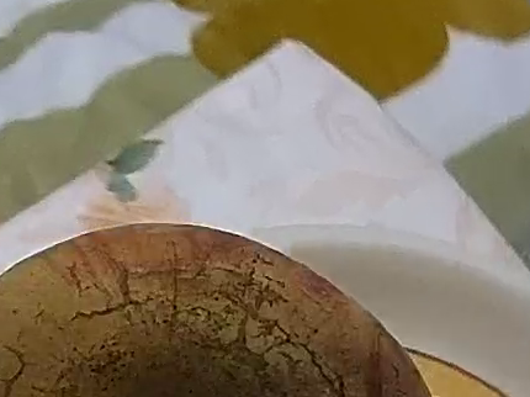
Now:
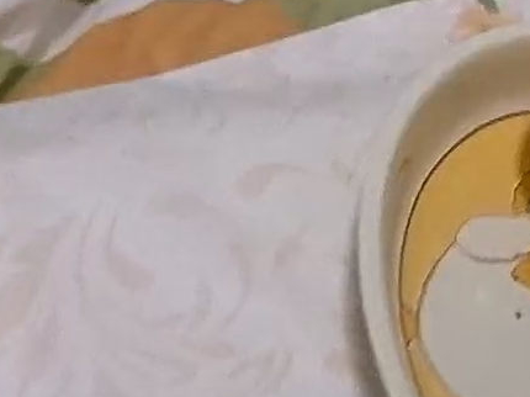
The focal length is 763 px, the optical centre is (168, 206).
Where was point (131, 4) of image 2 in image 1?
out of view
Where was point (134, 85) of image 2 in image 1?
out of view
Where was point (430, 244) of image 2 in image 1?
out of view
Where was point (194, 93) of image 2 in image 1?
out of view
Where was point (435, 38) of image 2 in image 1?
hidden
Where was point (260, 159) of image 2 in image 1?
out of view
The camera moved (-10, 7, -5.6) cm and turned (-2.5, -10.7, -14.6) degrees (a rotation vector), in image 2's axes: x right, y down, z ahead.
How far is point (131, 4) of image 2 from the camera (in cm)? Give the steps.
Match in image 1: out of view, so can't triangulate
Depth by eye ≈ 50.3 cm
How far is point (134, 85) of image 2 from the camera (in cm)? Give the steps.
Match in image 1: out of view, so can't triangulate
Depth by eye ≈ 26.9 cm
